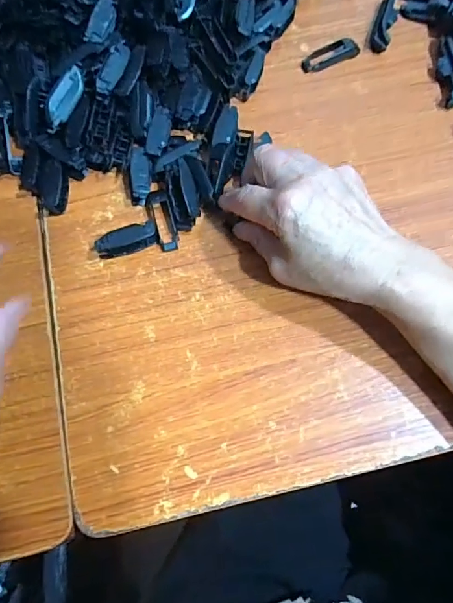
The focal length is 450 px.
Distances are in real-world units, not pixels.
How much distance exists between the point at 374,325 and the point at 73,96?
0.304 meters

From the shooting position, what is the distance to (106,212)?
0.383 m

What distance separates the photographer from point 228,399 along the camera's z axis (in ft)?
1.071

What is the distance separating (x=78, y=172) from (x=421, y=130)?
0.991 ft

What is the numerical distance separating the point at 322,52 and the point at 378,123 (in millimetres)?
91

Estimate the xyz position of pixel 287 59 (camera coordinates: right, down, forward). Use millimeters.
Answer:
(59, -234, 436)

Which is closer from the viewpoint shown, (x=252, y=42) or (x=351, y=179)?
(x=351, y=179)

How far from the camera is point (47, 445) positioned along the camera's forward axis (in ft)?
1.047

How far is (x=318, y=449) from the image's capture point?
31.2 centimetres

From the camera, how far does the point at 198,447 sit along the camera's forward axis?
31.5 cm

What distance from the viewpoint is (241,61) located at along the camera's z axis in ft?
1.343

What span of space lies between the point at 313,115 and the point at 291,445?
0.289 meters

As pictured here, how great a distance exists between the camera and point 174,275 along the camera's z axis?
0.361 m

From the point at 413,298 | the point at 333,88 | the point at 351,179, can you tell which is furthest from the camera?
the point at 333,88

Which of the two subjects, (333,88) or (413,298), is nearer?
(413,298)

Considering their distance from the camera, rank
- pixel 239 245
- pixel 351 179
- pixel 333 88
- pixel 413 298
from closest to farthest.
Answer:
pixel 413 298
pixel 351 179
pixel 239 245
pixel 333 88

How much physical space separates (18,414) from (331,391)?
22.7 cm

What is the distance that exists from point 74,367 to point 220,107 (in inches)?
10.01

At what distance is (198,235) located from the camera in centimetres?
37.3

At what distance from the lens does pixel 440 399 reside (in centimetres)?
32.5

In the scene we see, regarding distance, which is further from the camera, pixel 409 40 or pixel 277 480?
pixel 409 40

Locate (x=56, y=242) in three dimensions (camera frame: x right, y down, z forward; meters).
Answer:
(-0.140, -0.049, 0.374)

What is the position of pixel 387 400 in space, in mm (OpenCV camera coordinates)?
(115, 71, 324)
